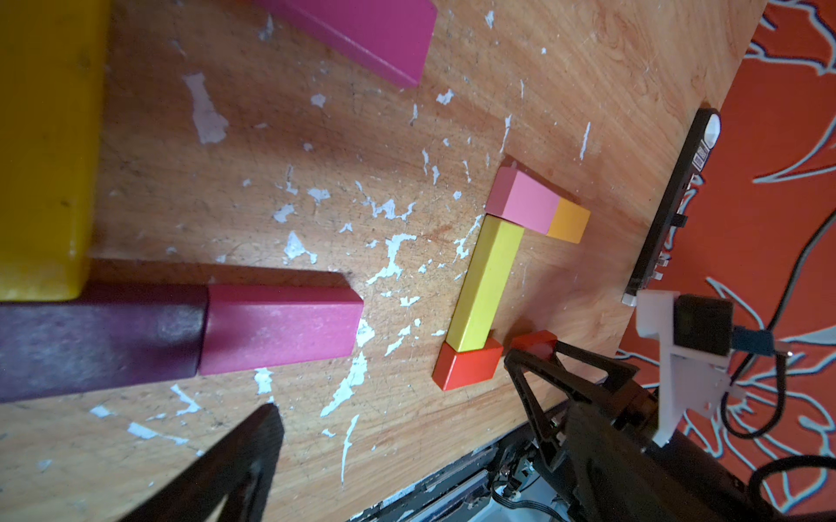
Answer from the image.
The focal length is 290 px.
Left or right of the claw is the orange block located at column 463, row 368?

Right.

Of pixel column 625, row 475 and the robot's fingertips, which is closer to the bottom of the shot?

Pixel column 625, row 475.

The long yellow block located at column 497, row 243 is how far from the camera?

Approximately 19 cm.

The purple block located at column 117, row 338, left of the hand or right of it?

Left.

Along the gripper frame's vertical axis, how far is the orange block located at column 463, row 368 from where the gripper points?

Down by 8 cm.

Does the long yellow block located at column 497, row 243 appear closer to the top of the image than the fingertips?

Yes.

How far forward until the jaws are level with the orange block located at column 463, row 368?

Approximately 9 cm.

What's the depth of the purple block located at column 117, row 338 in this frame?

Approximately 9 cm.

